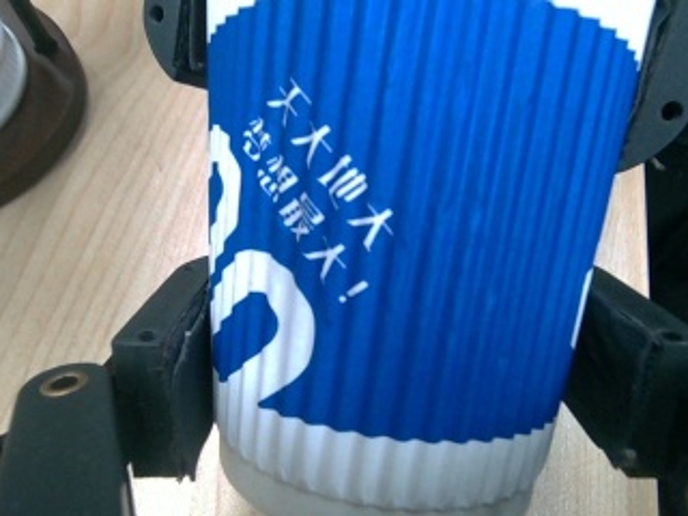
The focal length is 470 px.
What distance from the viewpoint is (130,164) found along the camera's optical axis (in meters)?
0.177

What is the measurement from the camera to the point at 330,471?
6.0 cm

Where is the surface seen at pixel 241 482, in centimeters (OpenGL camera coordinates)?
(-1.5, -3.4, -7.0)

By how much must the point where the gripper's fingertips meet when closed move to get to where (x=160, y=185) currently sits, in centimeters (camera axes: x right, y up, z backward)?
(-7.7, 3.5, -6.1)

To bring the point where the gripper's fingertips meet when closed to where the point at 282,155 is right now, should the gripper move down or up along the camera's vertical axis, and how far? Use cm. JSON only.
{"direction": "up", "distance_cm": 1.9}

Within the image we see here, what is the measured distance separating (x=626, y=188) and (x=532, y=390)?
165 millimetres

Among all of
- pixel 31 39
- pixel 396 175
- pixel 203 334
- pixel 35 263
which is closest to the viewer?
pixel 396 175

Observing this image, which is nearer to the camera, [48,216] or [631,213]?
[48,216]

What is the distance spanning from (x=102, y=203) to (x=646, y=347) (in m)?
0.171

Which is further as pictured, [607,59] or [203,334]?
[203,334]

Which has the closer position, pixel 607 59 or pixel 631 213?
pixel 607 59

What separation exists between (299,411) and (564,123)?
47 mm

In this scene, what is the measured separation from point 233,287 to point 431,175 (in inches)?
1.17

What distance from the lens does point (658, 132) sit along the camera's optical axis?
0.079m

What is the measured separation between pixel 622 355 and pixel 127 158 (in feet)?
0.571

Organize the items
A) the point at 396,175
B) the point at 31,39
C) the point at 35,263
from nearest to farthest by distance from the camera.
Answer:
1. the point at 396,175
2. the point at 35,263
3. the point at 31,39

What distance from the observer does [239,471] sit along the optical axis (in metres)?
0.069

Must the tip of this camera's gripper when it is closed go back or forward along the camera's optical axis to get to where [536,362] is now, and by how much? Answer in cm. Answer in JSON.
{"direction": "back", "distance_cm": 5.3}

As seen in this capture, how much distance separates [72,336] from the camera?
150 mm

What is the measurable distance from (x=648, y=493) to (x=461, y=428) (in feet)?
0.432

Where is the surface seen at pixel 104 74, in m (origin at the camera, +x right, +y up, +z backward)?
(-0.101, 0.077, -0.193)

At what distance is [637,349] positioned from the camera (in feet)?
0.209

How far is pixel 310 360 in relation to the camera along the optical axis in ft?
0.191

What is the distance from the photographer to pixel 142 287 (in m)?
0.159

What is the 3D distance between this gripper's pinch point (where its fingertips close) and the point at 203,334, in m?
0.049

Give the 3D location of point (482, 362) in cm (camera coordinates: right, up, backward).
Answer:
(1.7, -1.3, -5.8)

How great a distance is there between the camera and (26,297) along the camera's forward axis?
0.154 metres
